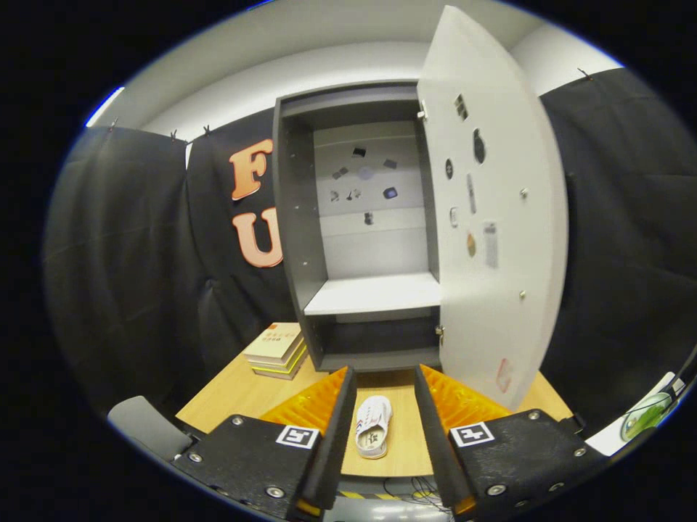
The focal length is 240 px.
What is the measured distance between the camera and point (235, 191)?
37.54 inches

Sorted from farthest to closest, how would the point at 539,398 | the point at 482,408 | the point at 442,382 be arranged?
the point at 539,398
the point at 442,382
the point at 482,408

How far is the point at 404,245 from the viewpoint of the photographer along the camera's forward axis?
2.305ft

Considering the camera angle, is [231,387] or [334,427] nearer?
[334,427]

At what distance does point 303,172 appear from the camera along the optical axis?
0.594m

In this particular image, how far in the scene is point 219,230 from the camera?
0.999 meters

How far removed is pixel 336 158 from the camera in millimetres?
683

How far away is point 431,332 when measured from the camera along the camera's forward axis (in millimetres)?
623

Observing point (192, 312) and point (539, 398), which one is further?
point (192, 312)

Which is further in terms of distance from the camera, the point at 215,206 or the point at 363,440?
the point at 215,206

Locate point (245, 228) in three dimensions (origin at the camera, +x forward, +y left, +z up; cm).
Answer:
(97.0, 45.8, 16.3)

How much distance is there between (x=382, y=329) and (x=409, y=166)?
0.579m

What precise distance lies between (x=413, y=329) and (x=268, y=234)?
70.4 cm

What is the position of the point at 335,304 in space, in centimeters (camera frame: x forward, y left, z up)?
(51.9, 3.1, -11.1)

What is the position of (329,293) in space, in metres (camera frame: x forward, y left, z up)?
(0.603, 0.050, -0.094)

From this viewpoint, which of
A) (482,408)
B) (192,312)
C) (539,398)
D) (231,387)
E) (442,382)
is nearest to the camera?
(482,408)

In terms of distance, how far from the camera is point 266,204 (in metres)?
0.936

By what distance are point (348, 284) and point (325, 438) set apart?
59.8cm

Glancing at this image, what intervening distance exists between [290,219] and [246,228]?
22.32 inches

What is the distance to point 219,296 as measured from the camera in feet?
3.378

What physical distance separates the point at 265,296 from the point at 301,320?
0.583 meters

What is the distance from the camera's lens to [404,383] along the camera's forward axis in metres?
0.552

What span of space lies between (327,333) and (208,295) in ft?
2.330
